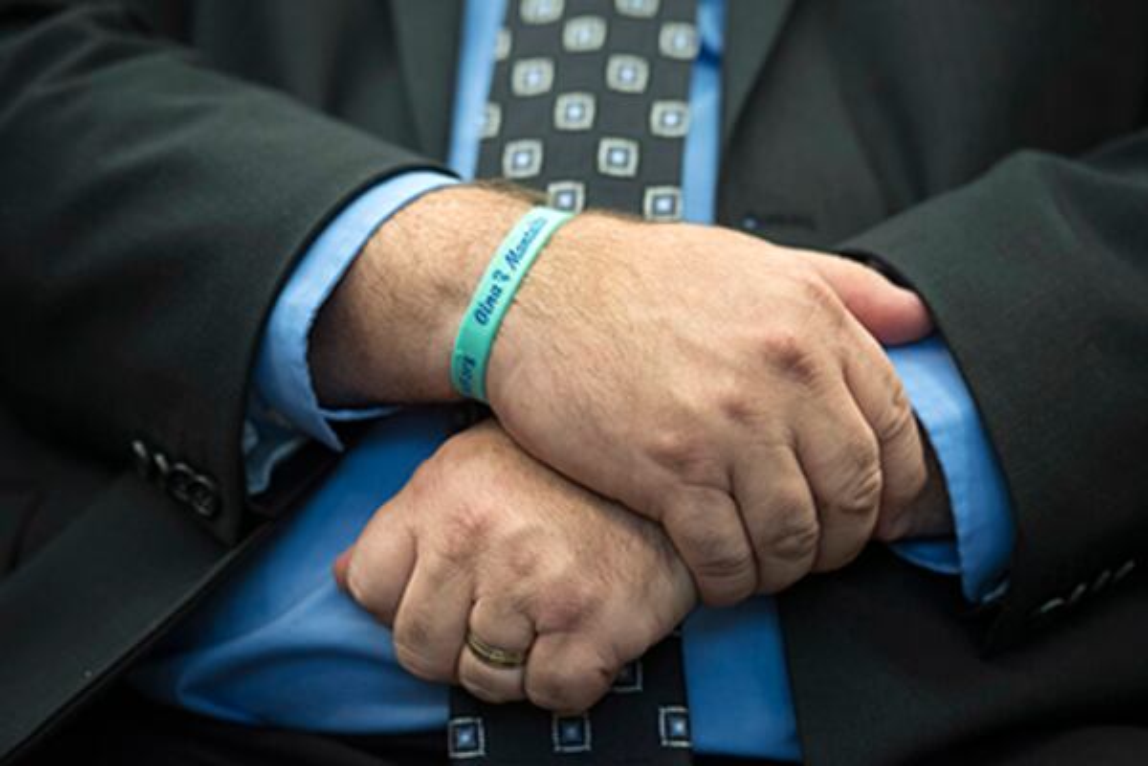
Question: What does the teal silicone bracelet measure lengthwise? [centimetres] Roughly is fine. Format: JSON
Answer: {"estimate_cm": 6}

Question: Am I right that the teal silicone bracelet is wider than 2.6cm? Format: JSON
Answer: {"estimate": false}

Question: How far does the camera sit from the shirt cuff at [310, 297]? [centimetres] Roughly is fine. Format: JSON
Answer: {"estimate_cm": 60}

